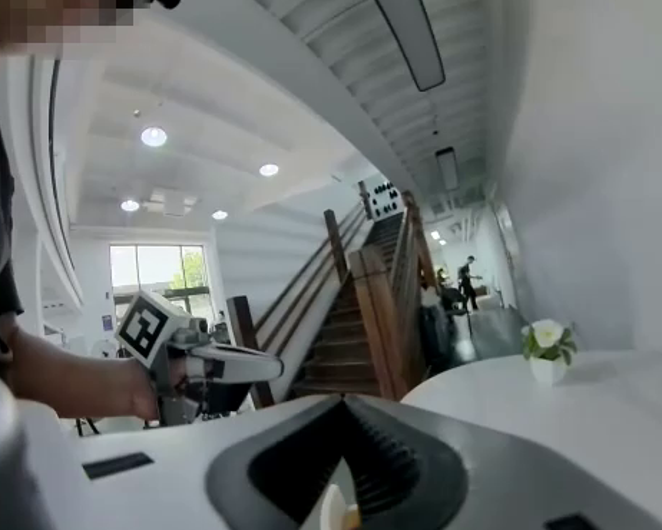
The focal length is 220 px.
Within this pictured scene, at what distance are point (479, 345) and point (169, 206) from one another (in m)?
7.25

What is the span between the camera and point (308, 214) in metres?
3.57

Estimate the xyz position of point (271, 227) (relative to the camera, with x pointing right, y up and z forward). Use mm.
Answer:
(-769, 496, 2770)

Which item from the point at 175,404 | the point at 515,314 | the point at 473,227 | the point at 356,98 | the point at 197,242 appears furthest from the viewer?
the point at 197,242

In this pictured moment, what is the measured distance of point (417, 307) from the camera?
2135 mm

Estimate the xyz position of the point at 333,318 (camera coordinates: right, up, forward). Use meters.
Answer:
(0.025, -0.726, 2.851)

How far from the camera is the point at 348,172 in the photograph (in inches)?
246.74

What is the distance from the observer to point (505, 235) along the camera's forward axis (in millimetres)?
2885

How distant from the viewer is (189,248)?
226.42 inches

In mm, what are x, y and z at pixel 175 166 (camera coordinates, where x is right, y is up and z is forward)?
(-3611, 2337, 4344)

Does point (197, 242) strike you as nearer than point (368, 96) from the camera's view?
No

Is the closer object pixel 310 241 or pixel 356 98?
pixel 356 98

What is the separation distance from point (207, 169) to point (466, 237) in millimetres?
6370

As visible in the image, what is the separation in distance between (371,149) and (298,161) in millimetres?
4356

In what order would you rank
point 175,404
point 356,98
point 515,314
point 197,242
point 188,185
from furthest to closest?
point 197,242 > point 188,185 > point 515,314 > point 356,98 > point 175,404

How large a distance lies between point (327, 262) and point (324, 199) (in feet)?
4.61

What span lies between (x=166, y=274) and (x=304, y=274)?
472.2cm

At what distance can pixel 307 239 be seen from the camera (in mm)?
3304

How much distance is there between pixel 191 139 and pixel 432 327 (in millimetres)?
5610

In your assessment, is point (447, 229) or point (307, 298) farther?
point (447, 229)

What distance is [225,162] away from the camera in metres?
4.98

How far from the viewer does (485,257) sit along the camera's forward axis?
4119 millimetres

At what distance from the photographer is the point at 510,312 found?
3211 mm
